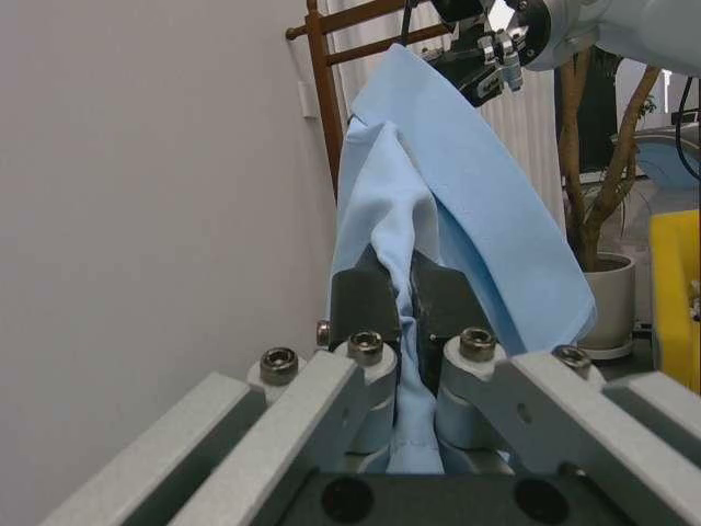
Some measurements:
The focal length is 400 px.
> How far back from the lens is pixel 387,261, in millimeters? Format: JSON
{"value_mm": 159}
